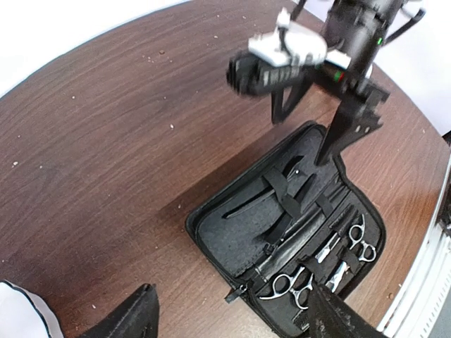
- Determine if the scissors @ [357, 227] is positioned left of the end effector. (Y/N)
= N
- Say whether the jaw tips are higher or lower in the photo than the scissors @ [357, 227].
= lower
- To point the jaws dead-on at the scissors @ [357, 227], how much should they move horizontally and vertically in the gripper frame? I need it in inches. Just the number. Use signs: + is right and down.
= 6.7, 3.8
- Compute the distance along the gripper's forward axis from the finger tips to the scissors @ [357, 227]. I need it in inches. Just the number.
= 6.8
